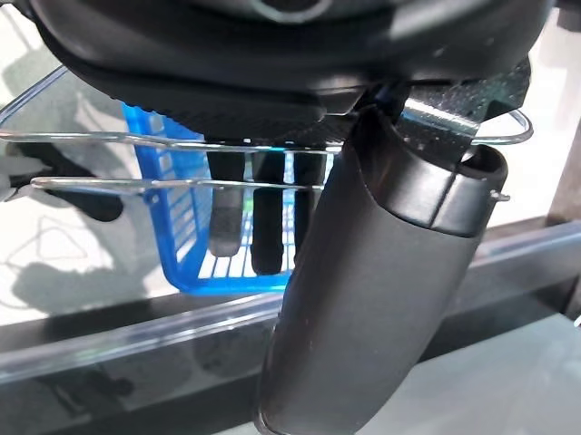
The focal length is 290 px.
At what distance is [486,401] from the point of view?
72.5cm

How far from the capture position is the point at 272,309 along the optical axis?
59.8cm

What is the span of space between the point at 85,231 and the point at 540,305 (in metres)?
1.226

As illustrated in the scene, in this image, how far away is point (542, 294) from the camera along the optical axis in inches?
34.76

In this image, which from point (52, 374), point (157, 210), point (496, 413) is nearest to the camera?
point (157, 210)

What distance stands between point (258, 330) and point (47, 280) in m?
0.427

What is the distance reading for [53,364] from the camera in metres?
0.490

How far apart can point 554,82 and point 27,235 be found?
4.163 ft

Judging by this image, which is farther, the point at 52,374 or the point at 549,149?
the point at 549,149

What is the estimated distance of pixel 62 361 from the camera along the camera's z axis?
49.5 centimetres

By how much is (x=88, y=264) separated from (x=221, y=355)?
327 mm

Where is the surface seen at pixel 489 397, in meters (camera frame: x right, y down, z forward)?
(0.473, 0.451, 0.734)

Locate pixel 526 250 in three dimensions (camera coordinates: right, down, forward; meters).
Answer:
(0.593, 0.091, 0.772)

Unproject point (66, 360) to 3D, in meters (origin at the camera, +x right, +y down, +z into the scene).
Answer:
(-0.390, 0.243, 0.497)

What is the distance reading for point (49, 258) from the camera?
0.571 m

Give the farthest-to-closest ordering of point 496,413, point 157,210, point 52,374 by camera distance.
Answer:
point 496,413
point 52,374
point 157,210

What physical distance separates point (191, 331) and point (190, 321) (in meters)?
0.020

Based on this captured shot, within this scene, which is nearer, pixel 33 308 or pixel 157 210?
pixel 157 210

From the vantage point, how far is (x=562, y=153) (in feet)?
2.936

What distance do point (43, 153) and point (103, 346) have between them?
34.1cm

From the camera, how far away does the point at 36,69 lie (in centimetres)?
47.5

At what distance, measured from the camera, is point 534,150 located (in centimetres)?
85.5
